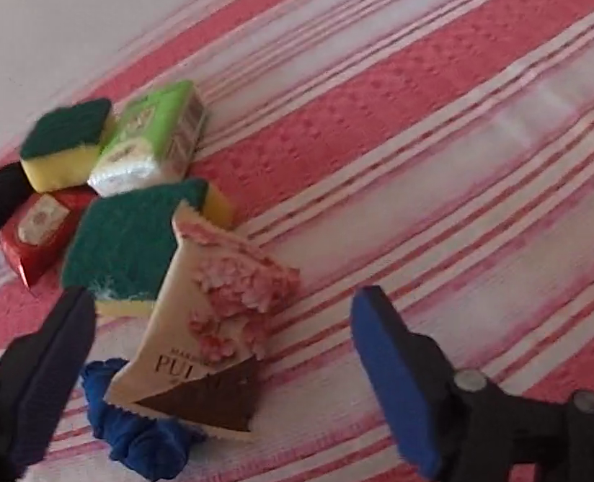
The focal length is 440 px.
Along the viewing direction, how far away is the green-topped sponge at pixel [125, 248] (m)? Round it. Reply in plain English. Measured from the camera, the green-topped sponge at pixel [125, 248] is 0.17 m away.
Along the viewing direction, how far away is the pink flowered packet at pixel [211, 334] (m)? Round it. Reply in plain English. Measured from the camera, the pink flowered packet at pixel [211, 334] is 0.14 m away.
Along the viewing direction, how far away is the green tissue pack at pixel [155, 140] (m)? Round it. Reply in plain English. Measured from the camera, the green tissue pack at pixel [155, 140] is 0.21 m away.
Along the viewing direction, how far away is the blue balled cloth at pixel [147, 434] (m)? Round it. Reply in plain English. Measured from the camera, the blue balled cloth at pixel [147, 434] is 0.13 m away.
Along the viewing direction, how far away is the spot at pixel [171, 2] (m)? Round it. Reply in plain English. Measured from the camera, the spot at pixel [171, 2] is 0.35 m away.
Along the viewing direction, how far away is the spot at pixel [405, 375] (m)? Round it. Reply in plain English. Measured from the camera, the spot at pixel [405, 375] is 0.08 m away.
